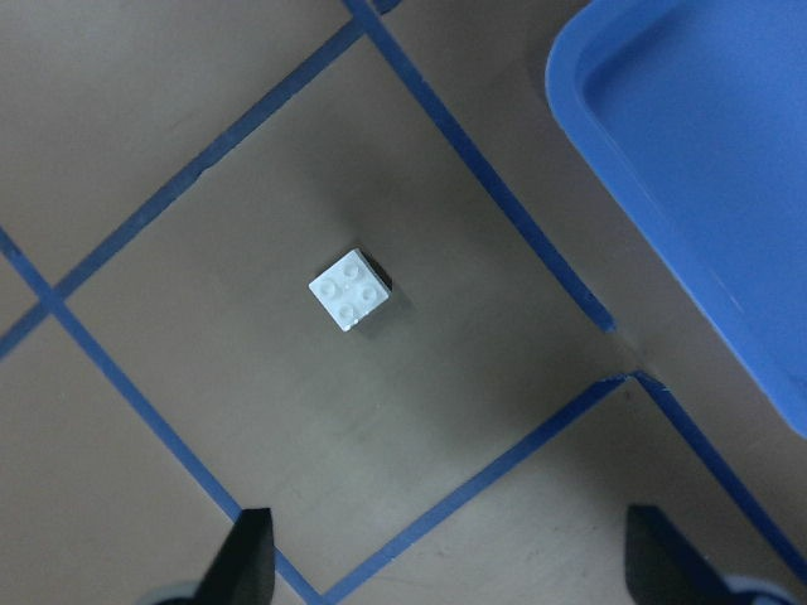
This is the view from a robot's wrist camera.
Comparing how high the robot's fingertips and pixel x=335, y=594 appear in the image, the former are higher.
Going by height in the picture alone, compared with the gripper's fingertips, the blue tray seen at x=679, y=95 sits higher.
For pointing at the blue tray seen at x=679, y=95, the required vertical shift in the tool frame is up.
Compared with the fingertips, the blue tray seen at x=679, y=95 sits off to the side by 11.8cm right.
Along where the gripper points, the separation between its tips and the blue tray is 13.5cm.
